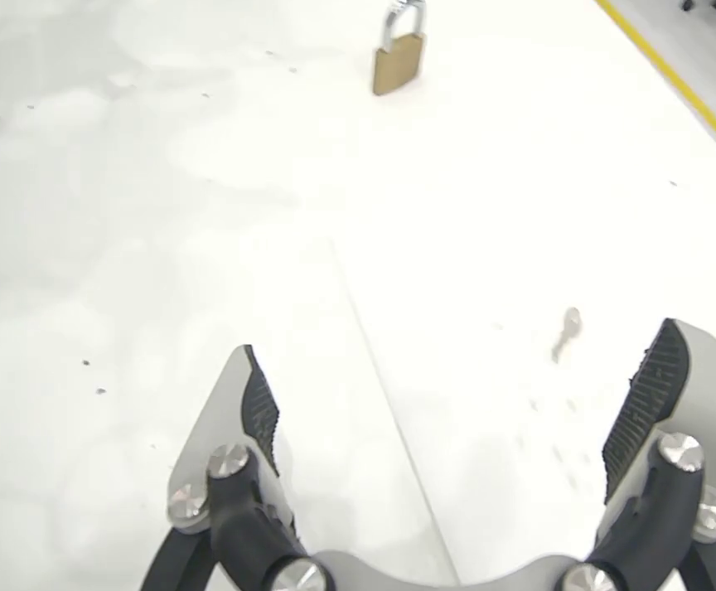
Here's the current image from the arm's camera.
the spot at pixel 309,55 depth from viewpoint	0.319 metres
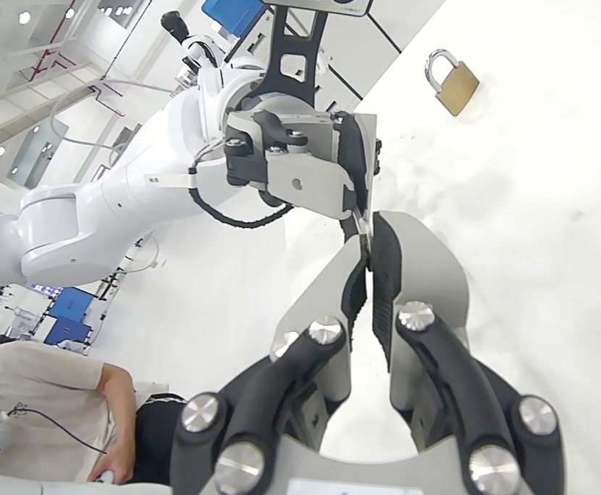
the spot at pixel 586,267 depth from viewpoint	0.170 metres
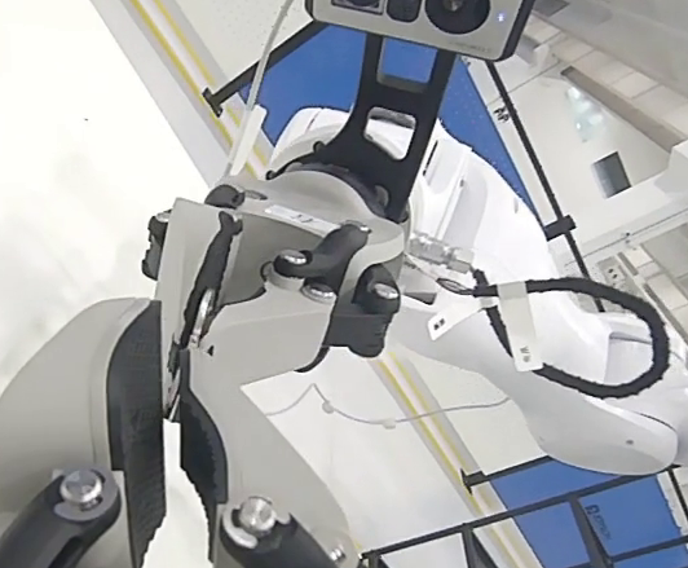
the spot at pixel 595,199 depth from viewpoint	6.340 metres
